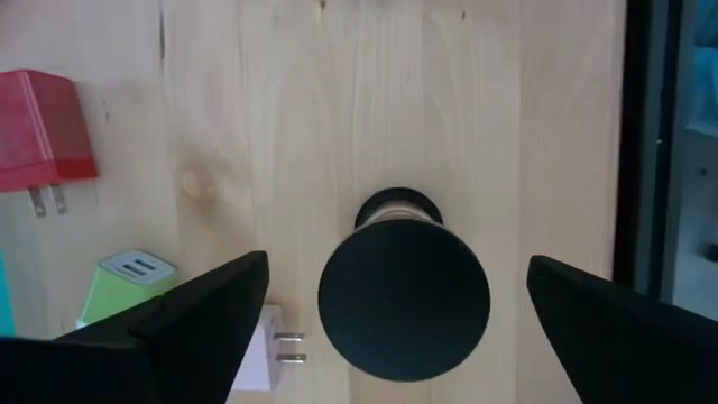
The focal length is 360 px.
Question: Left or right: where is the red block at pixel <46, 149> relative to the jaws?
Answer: left

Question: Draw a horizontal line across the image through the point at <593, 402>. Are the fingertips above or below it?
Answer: above

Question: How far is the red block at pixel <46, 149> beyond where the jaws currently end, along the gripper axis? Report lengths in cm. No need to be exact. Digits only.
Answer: 8

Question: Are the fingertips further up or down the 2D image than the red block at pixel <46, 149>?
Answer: down

